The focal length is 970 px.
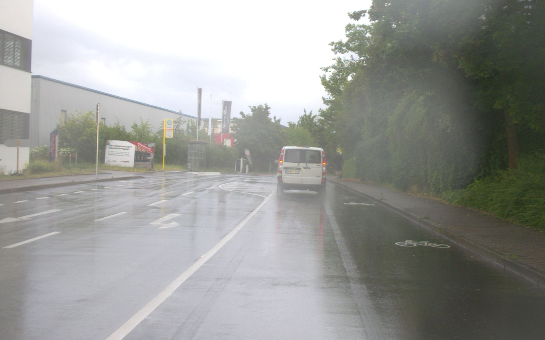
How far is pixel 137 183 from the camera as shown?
131ft

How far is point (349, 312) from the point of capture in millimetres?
9725

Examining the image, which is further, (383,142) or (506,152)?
(383,142)

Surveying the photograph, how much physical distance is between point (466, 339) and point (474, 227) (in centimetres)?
1250

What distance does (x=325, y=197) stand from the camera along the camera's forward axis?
114 ft

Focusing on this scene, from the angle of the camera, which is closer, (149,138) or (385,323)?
(385,323)

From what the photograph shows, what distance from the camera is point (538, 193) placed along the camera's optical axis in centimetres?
2198

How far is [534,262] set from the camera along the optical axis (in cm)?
1443

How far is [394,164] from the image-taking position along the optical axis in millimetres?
47447

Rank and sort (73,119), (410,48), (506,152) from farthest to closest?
1. (73,119)
2. (506,152)
3. (410,48)

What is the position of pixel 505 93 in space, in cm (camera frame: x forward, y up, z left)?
(2468, 184, -597)

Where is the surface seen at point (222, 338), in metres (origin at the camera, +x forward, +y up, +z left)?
(8.14, -1.43, 0.41)

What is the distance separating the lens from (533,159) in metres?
27.9

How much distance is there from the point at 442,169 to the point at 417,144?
12.6 feet

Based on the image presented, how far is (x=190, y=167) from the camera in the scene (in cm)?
7945

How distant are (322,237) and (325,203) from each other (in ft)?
4.03

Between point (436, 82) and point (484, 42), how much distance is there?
90.8 inches

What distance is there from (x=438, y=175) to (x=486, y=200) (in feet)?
26.2

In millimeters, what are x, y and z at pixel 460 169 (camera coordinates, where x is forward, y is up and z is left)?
(31336, -82, -6130)

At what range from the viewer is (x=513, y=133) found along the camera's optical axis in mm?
28790

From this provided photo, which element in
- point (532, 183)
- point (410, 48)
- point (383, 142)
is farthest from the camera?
point (383, 142)

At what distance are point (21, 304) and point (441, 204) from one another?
22.2m

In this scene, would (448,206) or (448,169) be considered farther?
(448,169)
